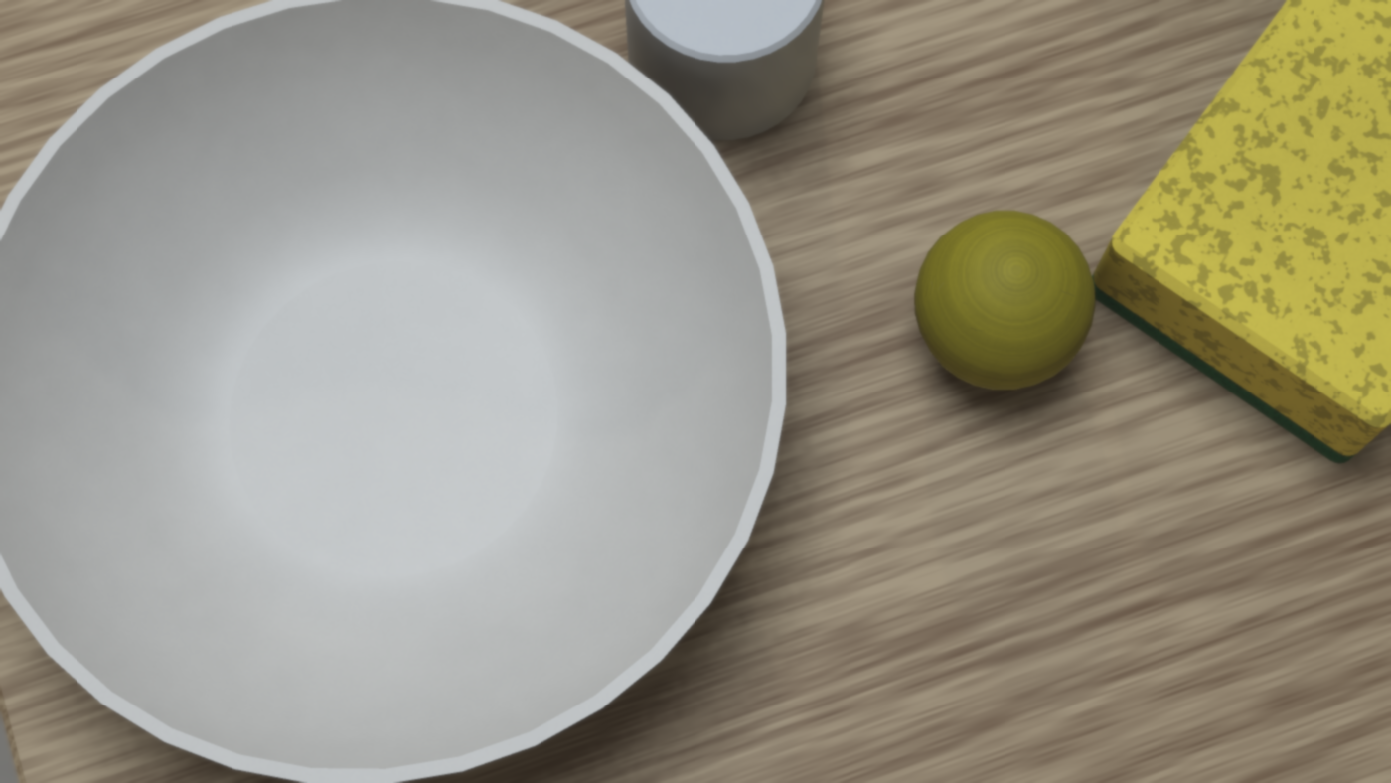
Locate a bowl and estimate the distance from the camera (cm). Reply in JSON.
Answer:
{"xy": [378, 386], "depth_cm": 51.4}

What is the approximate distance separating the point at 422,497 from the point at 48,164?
0.109m

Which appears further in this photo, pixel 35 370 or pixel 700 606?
pixel 35 370

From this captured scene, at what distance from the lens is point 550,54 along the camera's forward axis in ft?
1.640

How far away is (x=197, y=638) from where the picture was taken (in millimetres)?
484

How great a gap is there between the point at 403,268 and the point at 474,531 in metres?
0.065

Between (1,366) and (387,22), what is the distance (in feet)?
0.371

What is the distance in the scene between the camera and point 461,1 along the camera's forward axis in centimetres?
49.8

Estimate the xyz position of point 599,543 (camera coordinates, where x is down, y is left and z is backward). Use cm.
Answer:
(3.4, 2.1, -49.8)

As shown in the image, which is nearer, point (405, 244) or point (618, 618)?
point (618, 618)

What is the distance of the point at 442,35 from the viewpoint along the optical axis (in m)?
0.504

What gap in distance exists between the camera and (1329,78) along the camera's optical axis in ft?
1.657

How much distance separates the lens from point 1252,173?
0.498 meters

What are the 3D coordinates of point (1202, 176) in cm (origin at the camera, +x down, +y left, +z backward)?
(-4.8, -11.2, -49.8)

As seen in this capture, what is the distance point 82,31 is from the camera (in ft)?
1.783

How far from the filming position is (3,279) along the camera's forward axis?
19.03 inches

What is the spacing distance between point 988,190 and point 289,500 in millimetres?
178
